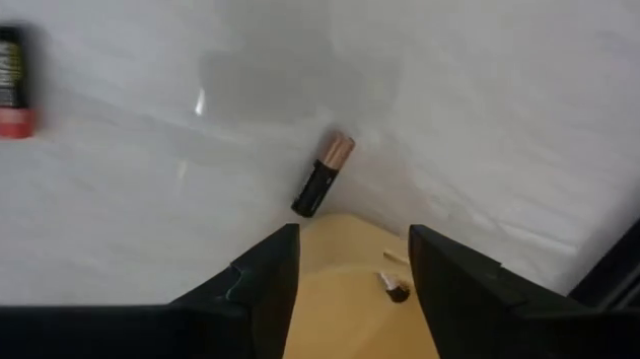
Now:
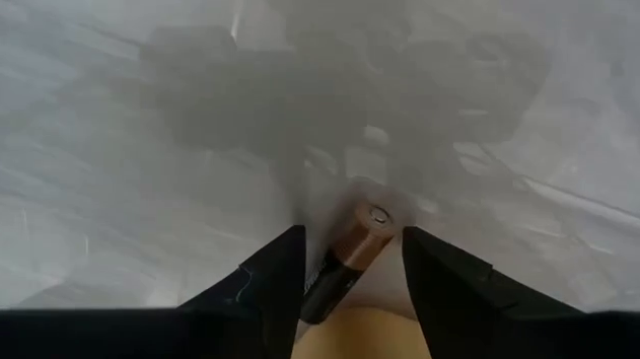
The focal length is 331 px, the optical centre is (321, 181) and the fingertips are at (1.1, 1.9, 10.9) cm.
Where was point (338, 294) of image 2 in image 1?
[321, 188]
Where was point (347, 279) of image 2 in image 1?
[326, 176]
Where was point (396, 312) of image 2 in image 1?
[361, 218]
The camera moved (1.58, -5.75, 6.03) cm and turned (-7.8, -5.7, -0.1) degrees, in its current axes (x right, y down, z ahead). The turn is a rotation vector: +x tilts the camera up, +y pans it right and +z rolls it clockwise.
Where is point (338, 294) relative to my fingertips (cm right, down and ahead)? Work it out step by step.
In image 1: (321, 188)
Lens distortion: small
With the camera's turn undone = (321, 188) rotated by (7.8, 5.7, 0.1) degrees = (354, 143)
Disparity in y = 143 − 294 = -151 px
Pixels from centre = 143 − 181 = -38 px
Depth = (focal length × move down − pixels from centre × move ahead) / disparity = (331 × (-5.75) − (-38) × 6.03) / (-151) = (-1903.25 − (-229.14)) / (-151) = -1674.11 / (-151) = 11.1 cm
Right of the camera = (x − centre x) × depth / focal length = (338 − 321) × 11.1 / 331 = 0.6 cm
Down from the camera = (y − centre y) × depth / focal length = (294 − 181) × 11.1 / 331 = 3.8 cm
Offset = (right, down, depth) − fingertips = (0.6, 3.8, 11.1) − (1.1, 1.9, 10.9) = (-0.5, 1.9, 0.2) cm
If I closed now, would that point be between the fingertips? no
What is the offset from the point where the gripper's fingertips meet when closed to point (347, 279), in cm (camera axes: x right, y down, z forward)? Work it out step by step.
In image 1: (326, 176)
Lens distortion: small
With the camera's turn undone = (326, 176) rotated by (7.8, 5.7, 0.1) degrees = (359, 130)
Disparity in y = 130 − 279 = -149 px
Pixels from centre = 130 − 181 = -51 px
Depth = (focal length × move down − pixels from centre × move ahead) / disparity = (331 × (-5.75) − (-51) × 6.03) / (-149) = (-1903.25 − (-307.53)) / (-149) = -1595.72 / (-149) = 10.7 cm
Right of the camera = (x − centre x) × depth / focal length = (347 − 321) × 10.7 / 331 = 0.8 cm
Down from the camera = (y − centre y) × depth / focal length = (279 − 181) × 10.7 / 331 = 3.2 cm
Offset = (right, down, depth) − fingertips = (0.8, 3.2, 10.7) − (1.1, 1.9, 10.9) = (-0.3, 1.3, -0.2) cm
If I closed now, would that point be between the fingertips? maybe
